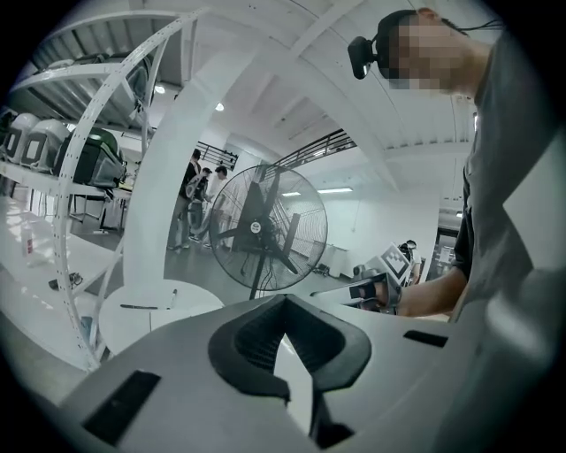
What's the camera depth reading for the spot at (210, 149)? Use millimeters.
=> It's 4686 mm away.
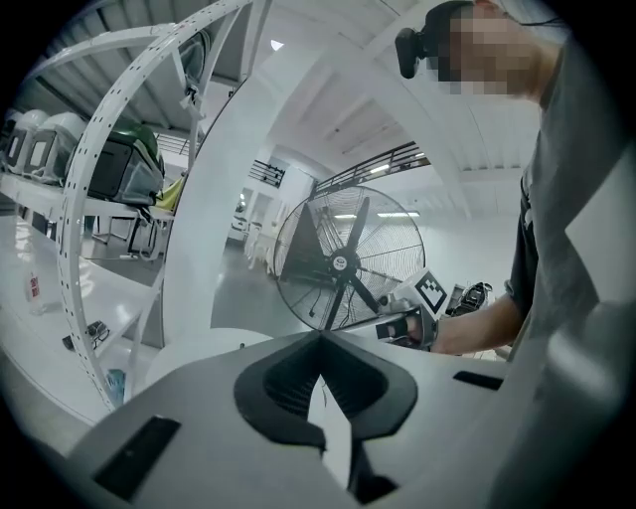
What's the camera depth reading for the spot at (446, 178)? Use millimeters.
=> It's 1629 mm away.
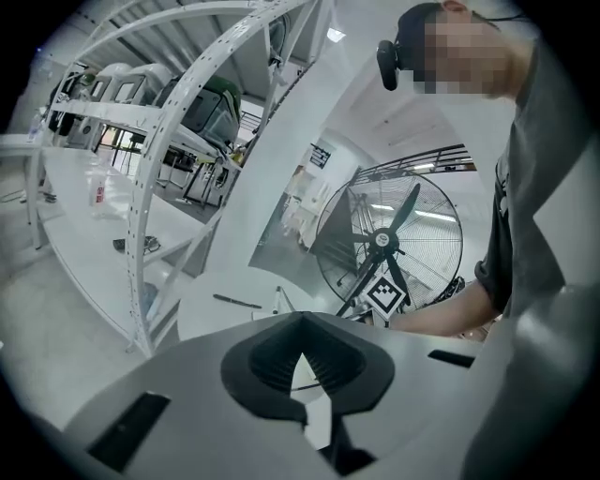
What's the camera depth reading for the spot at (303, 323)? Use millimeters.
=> It's 94 mm away.
